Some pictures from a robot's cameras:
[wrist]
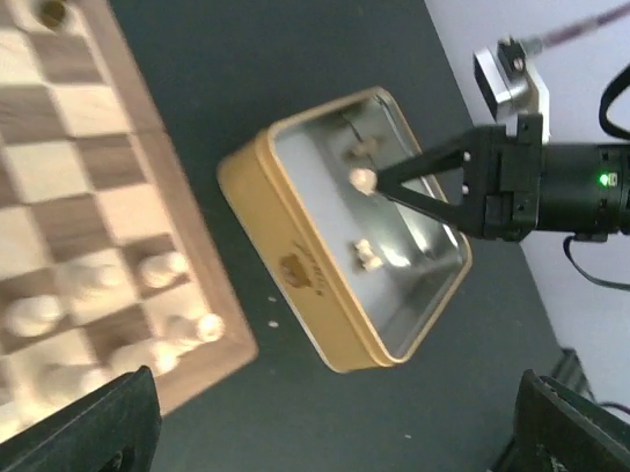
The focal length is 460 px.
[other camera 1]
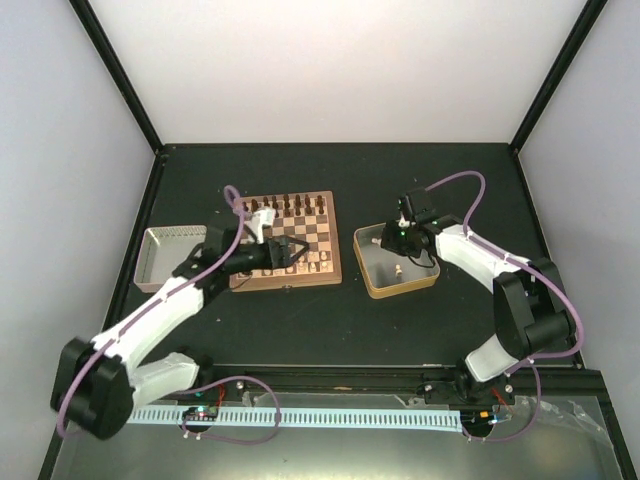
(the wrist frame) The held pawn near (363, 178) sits 0.31 m from the camera.
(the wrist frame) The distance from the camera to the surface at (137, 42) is 0.31 m.
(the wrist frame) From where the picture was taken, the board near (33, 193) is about 0.21 m away.
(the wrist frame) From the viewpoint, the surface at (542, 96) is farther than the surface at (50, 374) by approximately 0.09 m.
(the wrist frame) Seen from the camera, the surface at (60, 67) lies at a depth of 0.24 m.
